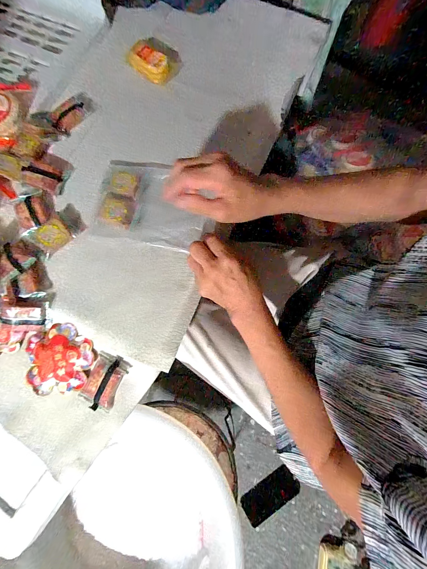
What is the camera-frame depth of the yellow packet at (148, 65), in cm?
40.4
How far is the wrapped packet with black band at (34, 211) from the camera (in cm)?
35.5
